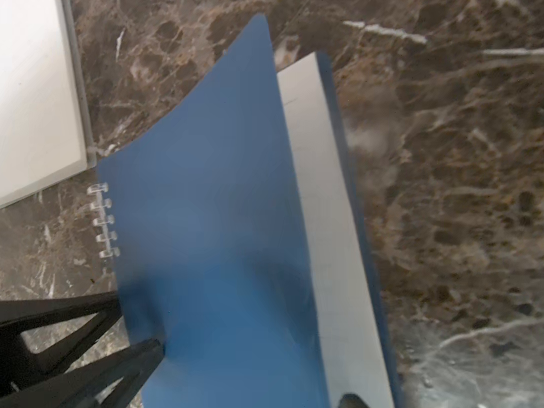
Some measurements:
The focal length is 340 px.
Any idea how far the white pages at (317,187) is from the spot at pixel (520,285)? Give it in m.
Answer:
0.071 m
What's farther from the viewpoint: the spot at pixel (317,283) or the spot at pixel (466,249)?
Answer:
The spot at pixel (317,283)
Next, the distance between the spot at pixel (537,385) and the spot at pixel (317,283). Give it in m.
Answer:
0.073 m
How far into the scene is the white pages at (317,187), counting from the camera? Give it in m.
Answer:
0.145 m
Work out how far the spot at pixel (466,249) is from the spot at pixel (355,159). Give it in m.
Answer:
0.047 m
